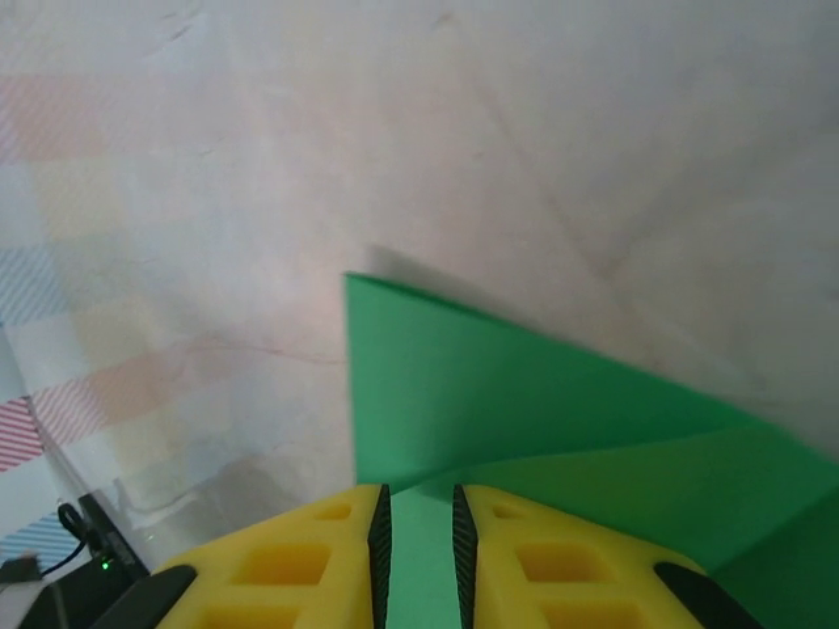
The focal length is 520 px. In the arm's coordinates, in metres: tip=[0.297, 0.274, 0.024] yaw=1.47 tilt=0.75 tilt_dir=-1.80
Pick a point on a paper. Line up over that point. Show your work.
Paper: pixel (467, 399)
Going straight down, the gripper lands at: (450, 487)
Error right in the image: about 0.004 m
Error up in the image: about 0.021 m
Image right, in the arm's axes = (cos(yaw), sin(yaw)) = (cos(1.47), sin(1.47)) = (0.101, 0.995)
Image up, in the arm's axes = (-sin(yaw), cos(yaw)) = (-0.995, 0.101)
Move = error right * image right + error up * image up = 0.004 * (0.101, 0.995) + 0.021 * (-0.995, 0.101) = (-0.020, 0.006) m
New position = tip + move = (0.297, 0.274) + (-0.020, 0.006) = (0.277, 0.280) m
Length of the move = sqrt((-0.020)^2 + 0.006^2) = 0.021 m
Lined up before moving (within 0.02 m)? 0.021 >= 0.02, so no
